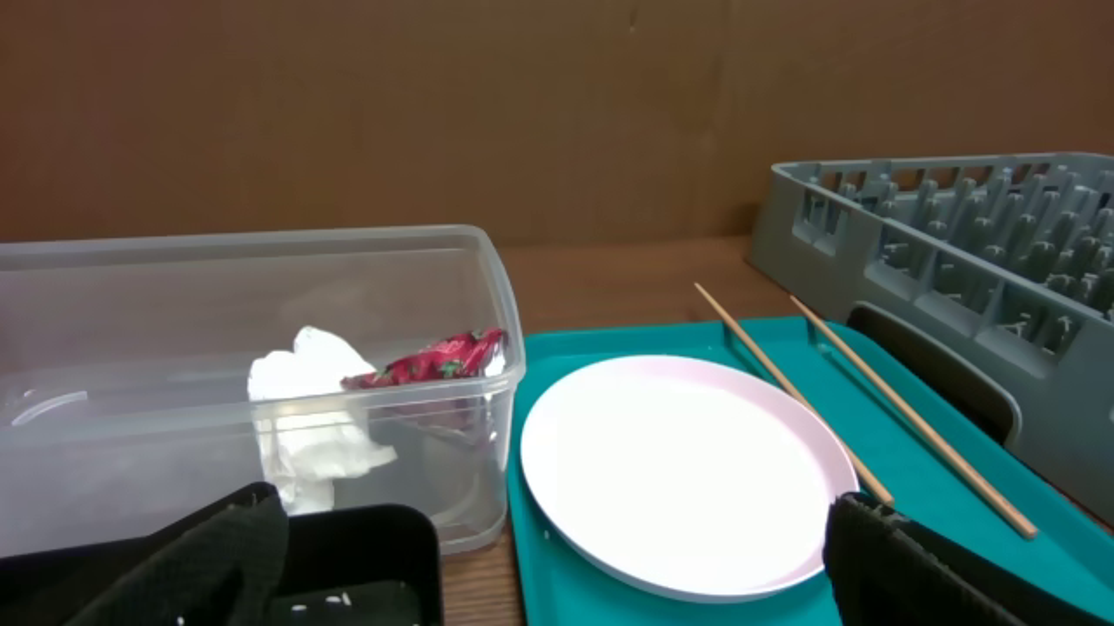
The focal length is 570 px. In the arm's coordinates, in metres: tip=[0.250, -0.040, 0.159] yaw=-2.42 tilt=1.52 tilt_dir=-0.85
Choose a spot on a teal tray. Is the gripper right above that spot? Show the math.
Teal tray: pixel (1066, 562)
Going straight down, the gripper lands: below the image
Error right in the image ≈ 0.273 m
Error up in the image ≈ 0.127 m
Image right, in the arm's axes = (cos(yaw), sin(yaw)) = (cos(-2.42), sin(-2.42)) = (-0.751, -0.661)
Image up, in the arm's axes = (-sin(yaw), cos(yaw)) = (0.661, -0.751)
Move = error right · image right + error up · image up = 0.273 · (-0.751, -0.661) + 0.127 · (0.661, -0.751) = (-0.121, -0.276) m
Target = tip + move = (0.250, -0.040) + (-0.121, -0.276) = (0.129, -0.316) m
Length of the move = √((-0.121)² + (-0.276)²) = 0.301 m
Lined up (within 0.02 m)? 0.301 ≥ 0.02, so no
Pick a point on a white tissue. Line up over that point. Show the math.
White tissue: pixel (319, 449)
Going straight down, the gripper lands: below the image
Error right in the image ≈ -0.097 m
Error up in the image ≈ 0.114 m
Image right, in the arm's axes = (cos(yaw), sin(yaw)) = (cos(-2.42), sin(-2.42)) = (-0.751, -0.661)
Image up, in the arm's axes = (-sin(yaw), cos(yaw)) = (0.661, -0.751)
Move = error right · image right + error up · image up = -0.097 · (-0.751, -0.661) + 0.114 · (0.661, -0.751) = (0.148, -0.021) m
Target = tip + move = (0.250, -0.040) + (0.148, -0.021) = (0.398, -0.061) m
Length of the move = √(0.148² + (-0.021)²) = 0.149 m
Lined up to begin with (within 0.02 m)? 0.149 ≥ 0.02, so no
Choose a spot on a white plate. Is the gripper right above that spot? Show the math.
White plate: pixel (686, 470)
Going straight down, the gripper lands: below the image
Error right in the image ≈ 0.083 m
Error up in the image ≈ 0.180 m
Image right, in the arm's axes = (cos(yaw), sin(yaw)) = (cos(-2.42), sin(-2.42)) = (-0.751, -0.661)
Image up, in the arm's axes = (-sin(yaw), cos(yaw)) = (0.661, -0.751)
Move = error right · image right + error up · image up = 0.083 · (-0.751, -0.661) + 0.180 · (0.661, -0.751) = (0.057, -0.190) m
Target = tip + move = (0.250, -0.040) + (0.057, -0.190) = (0.307, -0.230) m
Length of the move = √(0.057² + (-0.190)²) = 0.198 m
Lined up (within 0.02 m)? 0.198 ≥ 0.02, so no
